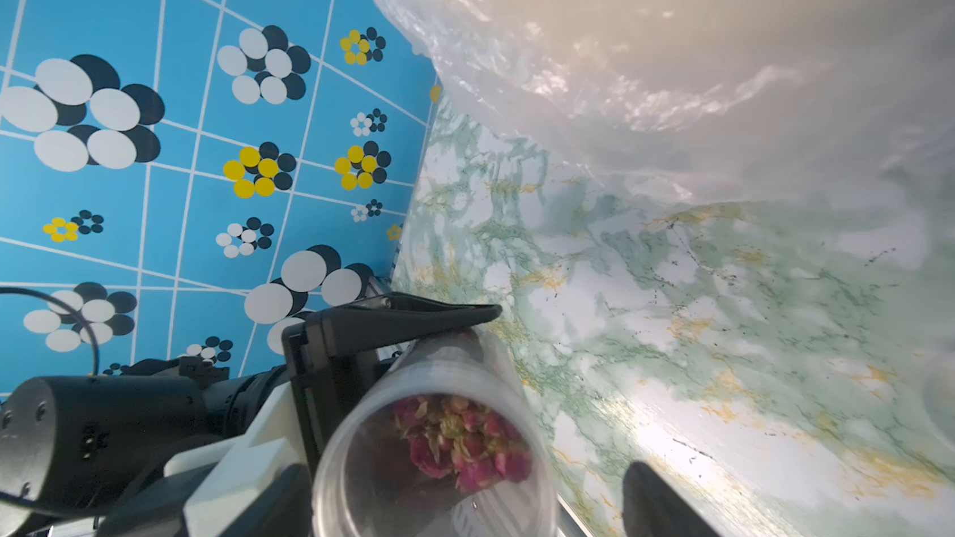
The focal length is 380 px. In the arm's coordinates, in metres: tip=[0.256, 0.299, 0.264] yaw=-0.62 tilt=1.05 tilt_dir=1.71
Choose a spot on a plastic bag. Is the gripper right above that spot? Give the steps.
Plastic bag: pixel (716, 69)
Where the gripper would land: (753, 410)
Offset right in the picture: about 0.059 m, ignoring height (the point only appears left of the landing spot because of the viewpoint)
Offset up in the picture: about 0.089 m
Picture right, in the arm's axes = (cos(yaw), sin(yaw)) = (cos(-0.62), sin(-0.62)) = (0.814, -0.581)
Picture up, in the arm's axes = (-sin(yaw), cos(yaw)) = (0.581, 0.814)
Move = offset right * picture right + offset up * picture up = 0.059 * (0.814, -0.581) + 0.089 * (0.581, 0.814) = (0.100, 0.038) m
Goal = tip + move = (0.256, 0.299) + (0.100, 0.038) = (0.356, 0.337) m
Distance to move = sqrt(0.100^2 + 0.038^2) = 0.107 m
Lined up (within 0.02 m)? 0.107 >= 0.02, so no
